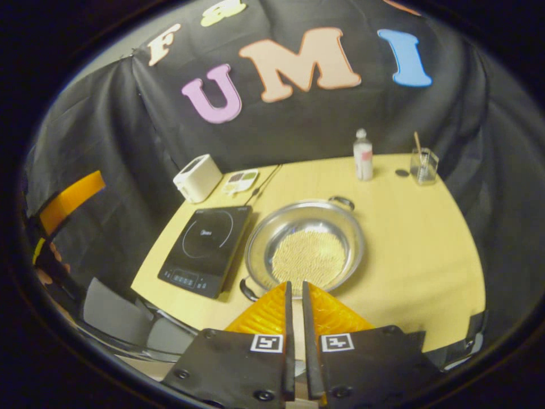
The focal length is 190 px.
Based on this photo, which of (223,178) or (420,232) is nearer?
(420,232)

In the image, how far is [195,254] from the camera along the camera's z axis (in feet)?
1.59

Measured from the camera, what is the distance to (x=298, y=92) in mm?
533

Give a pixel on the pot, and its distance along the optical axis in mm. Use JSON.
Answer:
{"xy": [305, 245], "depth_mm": 440}

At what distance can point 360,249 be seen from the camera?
32.1 cm

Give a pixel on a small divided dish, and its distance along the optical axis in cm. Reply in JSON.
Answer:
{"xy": [241, 180], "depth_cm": 81.7}

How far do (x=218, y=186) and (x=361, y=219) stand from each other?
2.298 feet

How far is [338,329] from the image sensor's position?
7.0cm

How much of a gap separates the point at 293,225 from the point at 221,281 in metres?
0.25

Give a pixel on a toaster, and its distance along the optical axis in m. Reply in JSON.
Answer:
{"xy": [197, 178], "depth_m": 0.785}

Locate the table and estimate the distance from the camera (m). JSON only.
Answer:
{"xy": [419, 243], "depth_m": 0.312}

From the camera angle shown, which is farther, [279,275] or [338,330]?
[279,275]

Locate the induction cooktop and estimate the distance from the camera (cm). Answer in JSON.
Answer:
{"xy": [207, 242], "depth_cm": 51.3}

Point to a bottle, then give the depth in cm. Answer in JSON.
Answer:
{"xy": [363, 154], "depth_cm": 49.0}

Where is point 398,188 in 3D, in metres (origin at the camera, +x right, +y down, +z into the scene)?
(0.393, -0.061, 0.473)

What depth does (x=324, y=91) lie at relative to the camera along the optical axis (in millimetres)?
505

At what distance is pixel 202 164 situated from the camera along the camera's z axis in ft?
2.65

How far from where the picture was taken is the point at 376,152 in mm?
632

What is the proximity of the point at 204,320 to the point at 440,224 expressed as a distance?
677 millimetres

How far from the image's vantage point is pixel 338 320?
78mm

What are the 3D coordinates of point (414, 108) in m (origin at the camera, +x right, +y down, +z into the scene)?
(0.501, -0.415, 0.424)

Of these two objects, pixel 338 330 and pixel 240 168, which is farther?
pixel 240 168

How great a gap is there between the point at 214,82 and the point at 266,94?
0.782ft
